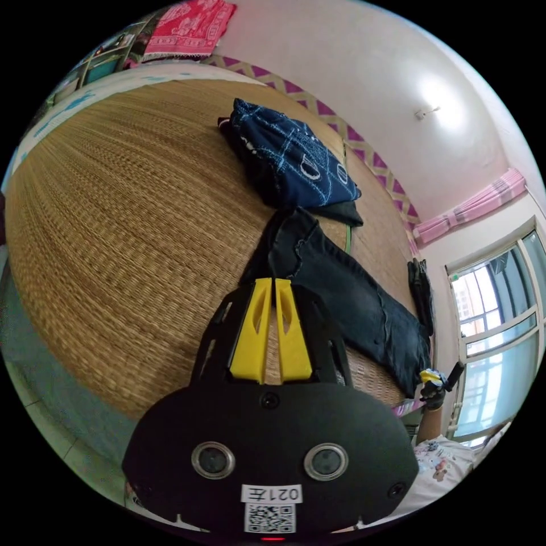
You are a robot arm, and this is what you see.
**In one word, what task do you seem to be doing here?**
Folding

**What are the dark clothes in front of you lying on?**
The dark clothes are lying on a woven mat.

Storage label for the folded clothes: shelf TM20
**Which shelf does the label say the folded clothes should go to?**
Shelf TM20

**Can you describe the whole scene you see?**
A room is seen through a round fisheye view, with a woven mat carrying a dark pair of trousers and a folded blue patterned garment. A black gripper with yellow fingers is in the foreground, and another gripper device is at the right near a person's arm. There is a bright window with a pink curtain above it, and a zigzag border runs along the pale wall.

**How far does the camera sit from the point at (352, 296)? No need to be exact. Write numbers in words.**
thirty-two centimetres

